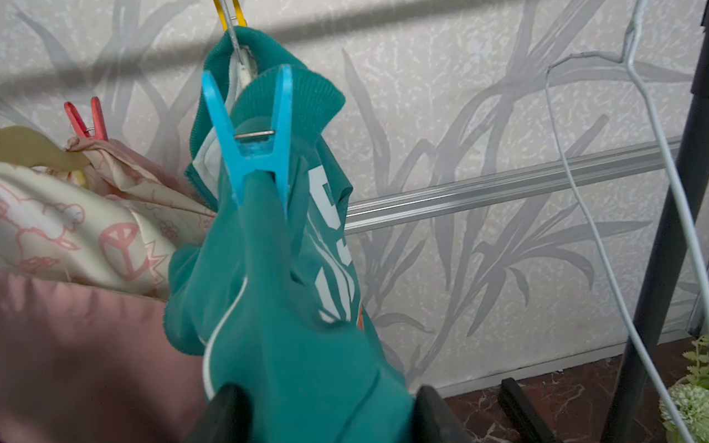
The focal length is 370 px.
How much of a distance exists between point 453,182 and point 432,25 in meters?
0.210

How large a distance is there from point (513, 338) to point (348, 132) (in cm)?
50.6

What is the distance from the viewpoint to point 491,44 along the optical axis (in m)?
0.483

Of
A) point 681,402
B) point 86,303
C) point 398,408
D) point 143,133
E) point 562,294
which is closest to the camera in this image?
point 398,408

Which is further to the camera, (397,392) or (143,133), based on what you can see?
(143,133)

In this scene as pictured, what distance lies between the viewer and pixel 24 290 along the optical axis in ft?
0.495

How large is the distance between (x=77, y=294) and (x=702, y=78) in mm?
405

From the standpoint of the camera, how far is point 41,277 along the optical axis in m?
0.171

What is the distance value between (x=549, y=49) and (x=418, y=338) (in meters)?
0.480

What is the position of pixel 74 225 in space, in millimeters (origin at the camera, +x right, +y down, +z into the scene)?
(-143, 2, 182)

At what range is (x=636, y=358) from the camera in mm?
400

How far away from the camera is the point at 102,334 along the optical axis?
165 mm

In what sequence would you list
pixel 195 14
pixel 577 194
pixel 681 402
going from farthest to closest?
pixel 577 194
pixel 681 402
pixel 195 14

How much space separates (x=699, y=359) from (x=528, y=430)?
24.9 centimetres

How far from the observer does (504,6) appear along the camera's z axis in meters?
0.464

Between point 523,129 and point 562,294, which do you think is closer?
point 523,129

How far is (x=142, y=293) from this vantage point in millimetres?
196

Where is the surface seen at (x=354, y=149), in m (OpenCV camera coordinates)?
(-0.001, -0.094, 0.512)

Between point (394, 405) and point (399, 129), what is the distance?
0.456 meters

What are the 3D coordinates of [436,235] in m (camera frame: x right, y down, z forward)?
(0.127, 0.018, 0.605)

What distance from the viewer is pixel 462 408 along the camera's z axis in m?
0.703

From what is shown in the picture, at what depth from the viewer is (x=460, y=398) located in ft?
2.350

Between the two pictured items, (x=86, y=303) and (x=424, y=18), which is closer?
(x=86, y=303)
